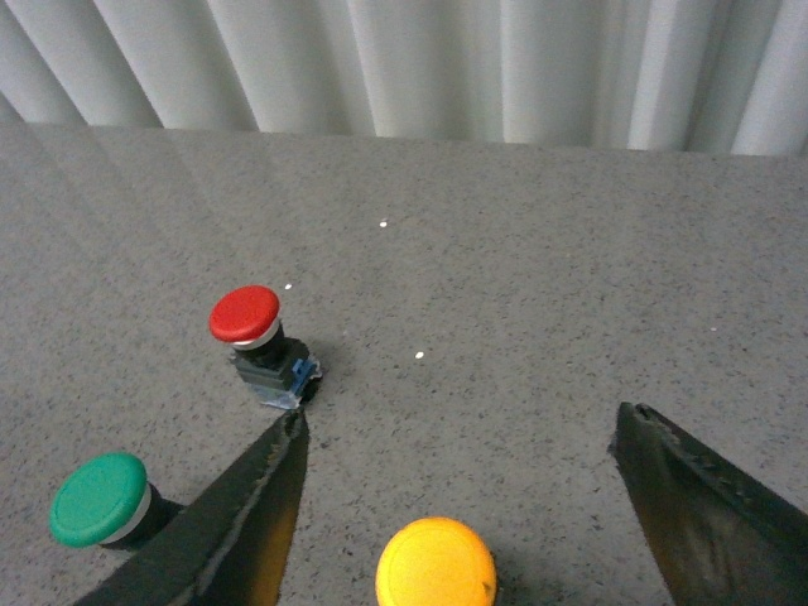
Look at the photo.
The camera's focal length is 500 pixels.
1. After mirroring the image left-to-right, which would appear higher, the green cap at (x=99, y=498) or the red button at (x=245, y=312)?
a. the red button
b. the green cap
a
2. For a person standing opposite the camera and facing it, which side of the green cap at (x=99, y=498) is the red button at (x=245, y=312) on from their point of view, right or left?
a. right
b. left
b
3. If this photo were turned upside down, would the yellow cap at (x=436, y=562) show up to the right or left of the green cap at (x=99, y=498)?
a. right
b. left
b
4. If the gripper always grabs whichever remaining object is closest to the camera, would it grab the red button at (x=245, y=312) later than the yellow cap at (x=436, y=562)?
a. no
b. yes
b
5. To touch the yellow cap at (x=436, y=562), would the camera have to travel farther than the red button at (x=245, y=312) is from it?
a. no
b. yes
a
